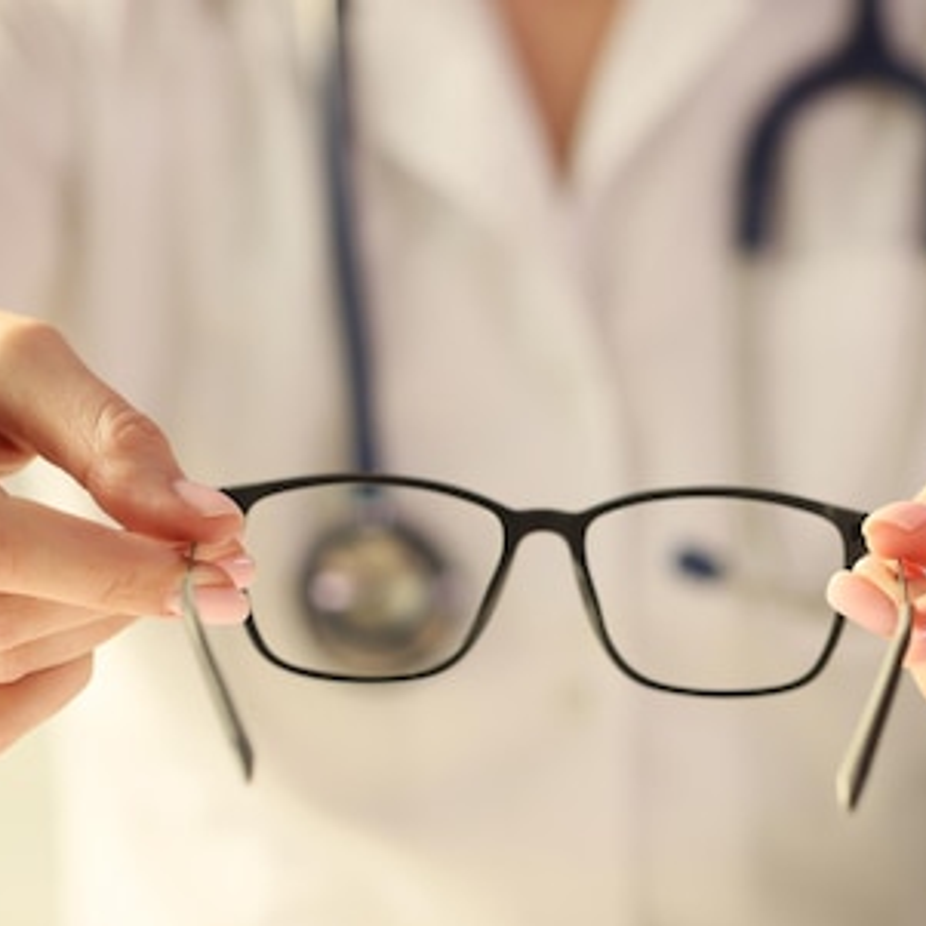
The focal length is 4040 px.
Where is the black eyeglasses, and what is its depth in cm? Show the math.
Pixel: (626, 567)
Opposite edges: (189, 586), (909, 604)
Apparent size = √((909 − 189)² + (604 − 586)²) = 720 px
True size ≈ 17.4 cm
Distance = focal length × true size ÷ apparent size = 4040 × 17.4 ÷ 720 = 97.6 cm
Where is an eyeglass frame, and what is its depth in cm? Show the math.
Pixel: (589, 595)
Opposite edges: (183, 582), (909, 626)
Apparent size = √((909 − 183)² + (626 − 582)²) = 727 px
True size ≈ 13.1 cm
Distance = focal length × true size ÷ apparent size = 4040 × 13.1 ÷ 727 = 72.8 cm
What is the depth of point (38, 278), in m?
0.992
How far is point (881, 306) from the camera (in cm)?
100.0
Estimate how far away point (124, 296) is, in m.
0.994
